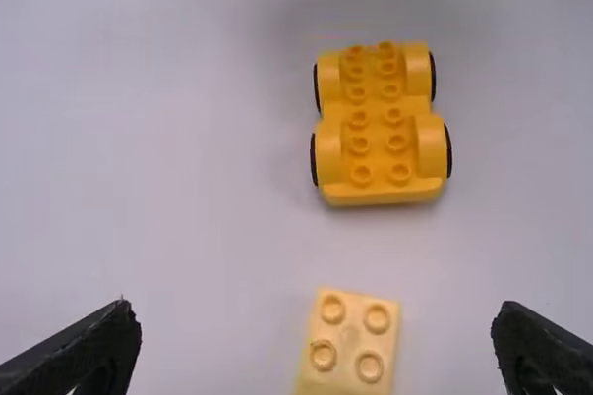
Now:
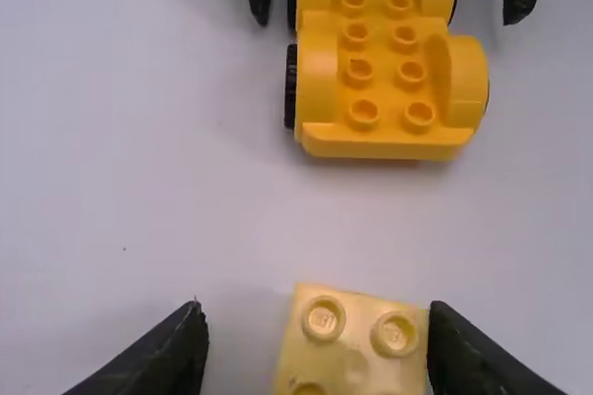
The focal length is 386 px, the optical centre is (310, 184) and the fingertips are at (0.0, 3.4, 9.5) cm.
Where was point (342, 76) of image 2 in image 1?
[347, 150]
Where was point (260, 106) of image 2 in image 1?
[297, 171]
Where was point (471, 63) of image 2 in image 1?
[433, 134]
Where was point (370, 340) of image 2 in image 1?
[361, 320]
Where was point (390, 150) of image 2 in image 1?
[384, 198]
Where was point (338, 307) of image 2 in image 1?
[340, 300]
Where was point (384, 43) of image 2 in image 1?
[379, 122]
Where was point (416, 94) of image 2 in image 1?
[400, 157]
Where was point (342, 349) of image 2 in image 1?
[344, 325]
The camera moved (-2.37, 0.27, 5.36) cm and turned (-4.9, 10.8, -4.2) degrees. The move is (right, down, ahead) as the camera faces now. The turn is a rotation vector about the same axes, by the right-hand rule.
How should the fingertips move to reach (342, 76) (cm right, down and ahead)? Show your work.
In image 1: (347, 150)
Lens distortion: small
With the camera's turn undone = (347, 150) rotated by (4.9, -10.8, 4.2) degrees = (278, 117)
Parallax in x = 278 - 342 = -64 px
Pixels from centre = 278 - 310 = -32 px
Depth = (focal length · move right - pixels from centre · move ahead) / parallax = (386 · (-2.37) - (-32) · 5.36) / (-64) = (-914.82 - (-171.52)) / (-64) = -743.3 / (-64) = 11.6 cm
Right of the camera = (x - centre x) · depth / focal length = (342 - 310) · 11.6 / 386 = 1.0 cm
Down from the camera = (y - centre y) · depth / focal length = (76 - 184) · 11.6 / 386 = -3.2 cm
Offset = (right, down, depth) - fingertips = (1.0, -3.2, 11.6) - (0.0, 3.4, 9.5) = (1.0, -6.6, 2.1) cm
Would closing now pinch that exact spot? no
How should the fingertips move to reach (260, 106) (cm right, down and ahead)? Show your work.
In image 1: (297, 171)
Lens distortion: small
With the camera's turn undone = (297, 171) rotated by (4.9, -10.8, 4.2) degrees = (225, 133)
Parallax in x = 225 - 260 = -35 px
Pixels from centre = 225 - 310 = -85 px
Depth = (focal length · move right - pixels from centre · move ahead) / parallax = (386 · (-2.37) - (-85) · 5.36) / (-35) = (-914.82 - (-455.6)) / (-35) = -459.22 / (-35) = 13.1 cm
Right of the camera = (x - centre x) · depth / focal length = (260 - 310) · 13.1 / 386 = -1.7 cm
Down from the camera = (y - centre y) · depth / focal length = (106 - 184) · 13.1 / 386 = -2.6 cm
Offset = (right, down, depth) - fingertips = (-1.7, -2.6, 13.1) - (0.0, 3.4, 9.5) = (-1.7, -6.0, 3.6) cm
Would closing now pinch that exact spot? no
